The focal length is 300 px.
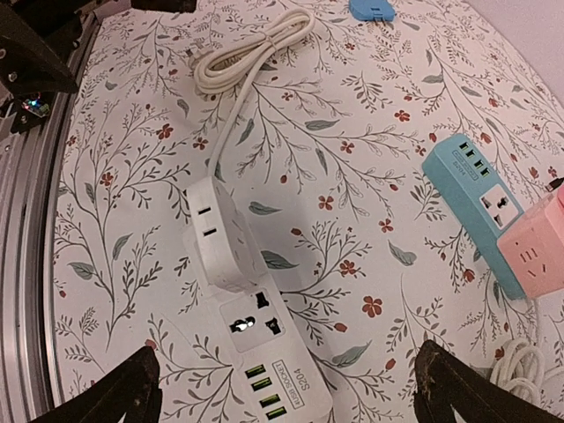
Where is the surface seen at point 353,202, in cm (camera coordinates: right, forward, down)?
(6.0, 25.1, -0.7)

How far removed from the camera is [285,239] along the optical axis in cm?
23.9

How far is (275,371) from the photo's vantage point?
171 mm

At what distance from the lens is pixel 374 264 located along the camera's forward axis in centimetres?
22.9

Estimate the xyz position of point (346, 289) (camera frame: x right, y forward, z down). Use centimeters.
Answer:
(4.9, 22.1, 6.1)

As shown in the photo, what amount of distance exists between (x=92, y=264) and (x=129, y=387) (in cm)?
20.3

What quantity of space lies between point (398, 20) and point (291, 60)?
20.7cm

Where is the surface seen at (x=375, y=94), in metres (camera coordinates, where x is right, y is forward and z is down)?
(0.102, 0.304, -0.127)

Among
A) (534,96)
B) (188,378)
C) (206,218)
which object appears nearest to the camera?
(206,218)

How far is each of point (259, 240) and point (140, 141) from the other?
0.547 feet

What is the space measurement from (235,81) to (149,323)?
0.834ft

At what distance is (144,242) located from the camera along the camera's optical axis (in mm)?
239

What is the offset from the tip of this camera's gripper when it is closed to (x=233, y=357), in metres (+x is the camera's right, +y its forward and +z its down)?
(-0.033, 0.082, 0.041)

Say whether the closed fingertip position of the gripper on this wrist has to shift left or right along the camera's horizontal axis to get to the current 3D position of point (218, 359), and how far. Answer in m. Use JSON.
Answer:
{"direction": "left", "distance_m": 0.049}

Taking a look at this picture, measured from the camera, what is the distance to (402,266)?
227 millimetres

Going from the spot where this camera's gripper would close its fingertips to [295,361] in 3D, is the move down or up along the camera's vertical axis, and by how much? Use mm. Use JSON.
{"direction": "down", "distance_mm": 43}

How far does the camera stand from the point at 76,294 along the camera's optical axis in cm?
21.9

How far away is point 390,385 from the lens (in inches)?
7.44

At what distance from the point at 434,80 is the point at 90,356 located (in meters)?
0.467

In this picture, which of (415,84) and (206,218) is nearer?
(206,218)

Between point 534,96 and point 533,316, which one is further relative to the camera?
point 534,96

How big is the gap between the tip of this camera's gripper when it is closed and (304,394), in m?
0.096

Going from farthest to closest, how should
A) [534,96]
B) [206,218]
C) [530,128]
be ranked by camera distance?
1. [534,96]
2. [530,128]
3. [206,218]

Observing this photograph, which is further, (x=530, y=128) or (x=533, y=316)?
(x=530, y=128)

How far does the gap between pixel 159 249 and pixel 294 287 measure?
0.379 ft

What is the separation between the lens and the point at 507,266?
19.8cm

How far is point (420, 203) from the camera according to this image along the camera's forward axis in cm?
25.0
